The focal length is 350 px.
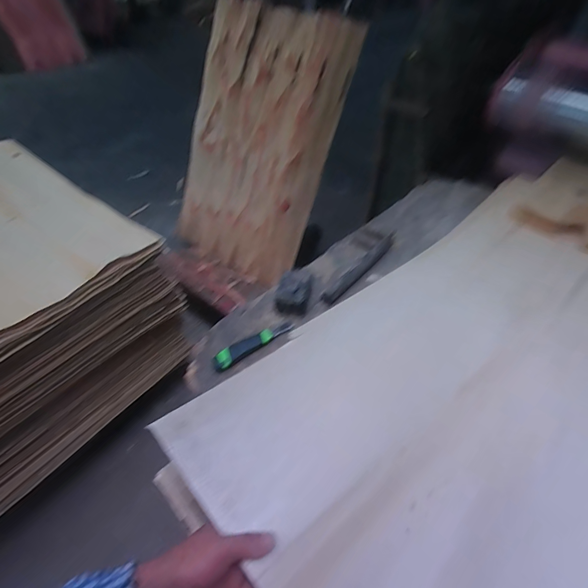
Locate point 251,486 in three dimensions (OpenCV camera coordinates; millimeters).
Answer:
(-50, 226, 407)

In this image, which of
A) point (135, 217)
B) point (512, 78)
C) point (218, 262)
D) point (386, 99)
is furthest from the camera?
point (135, 217)

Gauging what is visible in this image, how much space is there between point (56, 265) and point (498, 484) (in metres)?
1.660

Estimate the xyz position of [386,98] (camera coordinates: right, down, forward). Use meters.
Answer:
(0.330, -0.696, 1.237)

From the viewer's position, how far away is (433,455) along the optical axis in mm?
490

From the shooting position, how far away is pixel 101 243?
154.5cm

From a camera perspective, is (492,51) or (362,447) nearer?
(362,447)

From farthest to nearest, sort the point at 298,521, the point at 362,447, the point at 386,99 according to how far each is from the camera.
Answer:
the point at 386,99 → the point at 362,447 → the point at 298,521

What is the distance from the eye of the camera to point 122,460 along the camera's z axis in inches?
51.71

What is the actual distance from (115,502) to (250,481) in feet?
3.972

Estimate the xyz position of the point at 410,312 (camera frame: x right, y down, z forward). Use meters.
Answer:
(0.237, 0.037, 0.710)

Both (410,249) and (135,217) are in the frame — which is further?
(135,217)

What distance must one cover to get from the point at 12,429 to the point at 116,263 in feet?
1.790

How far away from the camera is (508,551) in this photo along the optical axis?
42.2 centimetres

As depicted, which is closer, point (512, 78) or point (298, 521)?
point (298, 521)

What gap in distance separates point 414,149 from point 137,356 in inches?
48.45

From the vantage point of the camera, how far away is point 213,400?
463 millimetres

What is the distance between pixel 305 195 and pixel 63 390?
1289 millimetres

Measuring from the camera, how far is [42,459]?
3.574ft

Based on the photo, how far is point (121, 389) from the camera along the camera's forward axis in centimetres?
124.9

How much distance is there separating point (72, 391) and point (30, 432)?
0.148 meters

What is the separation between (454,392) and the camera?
0.599m

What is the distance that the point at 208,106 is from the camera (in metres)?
1.827
